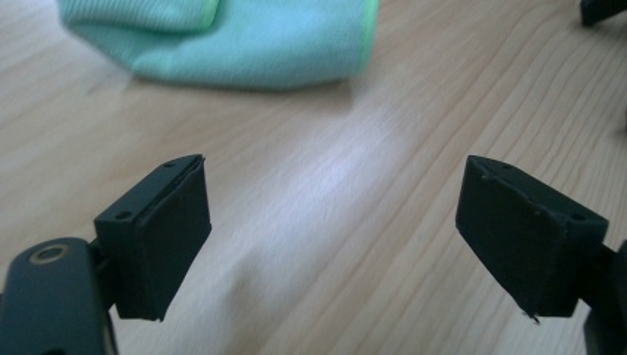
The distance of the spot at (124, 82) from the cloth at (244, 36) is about 74 millimetres.
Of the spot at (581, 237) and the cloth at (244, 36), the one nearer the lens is the spot at (581, 237).
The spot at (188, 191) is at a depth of 90 millimetres.
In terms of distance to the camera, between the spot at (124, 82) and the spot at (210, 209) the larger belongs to the spot at (124, 82).
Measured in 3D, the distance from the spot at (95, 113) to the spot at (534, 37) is 287 millimetres.
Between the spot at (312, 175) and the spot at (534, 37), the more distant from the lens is the spot at (534, 37).
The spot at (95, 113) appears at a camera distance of 171 millimetres.
